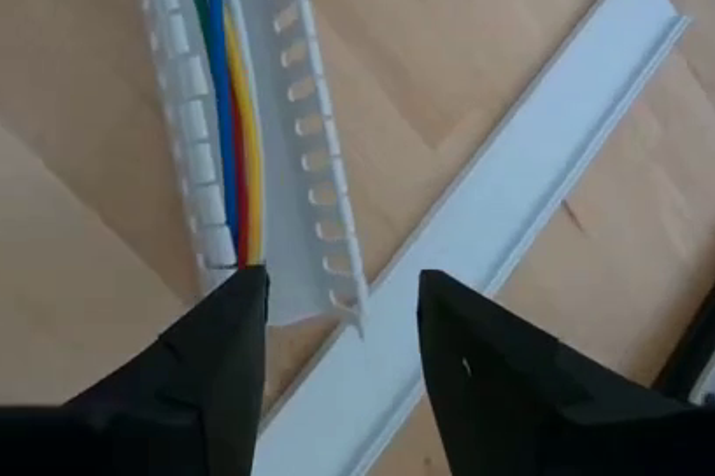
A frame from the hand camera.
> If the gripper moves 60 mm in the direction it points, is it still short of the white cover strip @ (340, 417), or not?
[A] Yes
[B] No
[A]
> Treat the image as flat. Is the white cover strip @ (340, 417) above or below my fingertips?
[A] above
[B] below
[B]
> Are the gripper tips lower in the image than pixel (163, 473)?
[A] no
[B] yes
[A]
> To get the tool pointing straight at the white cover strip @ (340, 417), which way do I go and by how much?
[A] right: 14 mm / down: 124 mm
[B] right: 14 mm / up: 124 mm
[A]
